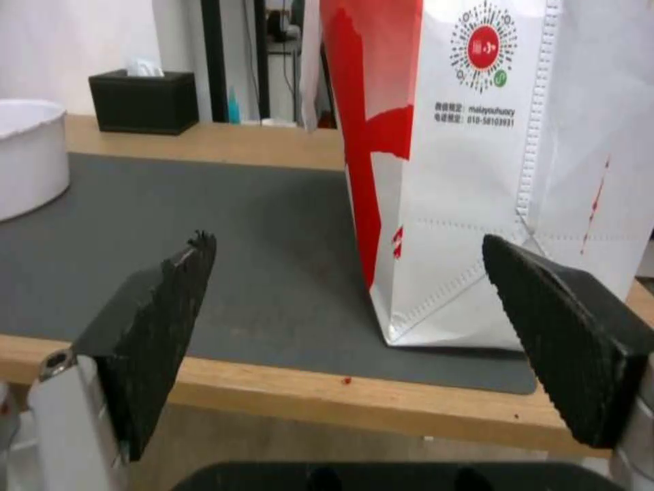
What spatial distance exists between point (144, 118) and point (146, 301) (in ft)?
2.69

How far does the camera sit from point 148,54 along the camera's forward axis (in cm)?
84.0

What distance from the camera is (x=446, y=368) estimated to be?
29.6cm

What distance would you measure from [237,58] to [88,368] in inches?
50.68

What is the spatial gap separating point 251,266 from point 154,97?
53.3 cm

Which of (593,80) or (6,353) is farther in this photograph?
(6,353)

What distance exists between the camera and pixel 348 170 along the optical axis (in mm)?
328

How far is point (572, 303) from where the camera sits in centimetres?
8.5

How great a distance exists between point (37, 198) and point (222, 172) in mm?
266

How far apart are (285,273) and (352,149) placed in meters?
0.14

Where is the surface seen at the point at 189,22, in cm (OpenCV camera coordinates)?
(-41.5, -49.0, 97.7)

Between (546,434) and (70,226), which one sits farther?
(70,226)

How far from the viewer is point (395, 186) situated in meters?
0.27

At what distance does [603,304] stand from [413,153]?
18.5 cm

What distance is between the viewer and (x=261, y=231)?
45.9cm

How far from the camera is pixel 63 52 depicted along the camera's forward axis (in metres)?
0.86

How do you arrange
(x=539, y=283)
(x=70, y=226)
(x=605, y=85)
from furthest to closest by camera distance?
(x=70, y=226), (x=605, y=85), (x=539, y=283)

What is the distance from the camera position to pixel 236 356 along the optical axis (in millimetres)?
302

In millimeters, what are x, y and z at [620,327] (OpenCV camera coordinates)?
(68, 15, 77)

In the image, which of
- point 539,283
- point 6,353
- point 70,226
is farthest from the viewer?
point 70,226

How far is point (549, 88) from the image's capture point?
23.5 centimetres

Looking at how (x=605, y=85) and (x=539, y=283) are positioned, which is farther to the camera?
(x=605, y=85)

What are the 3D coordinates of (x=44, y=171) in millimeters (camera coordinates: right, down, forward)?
(-411, -77, 472)
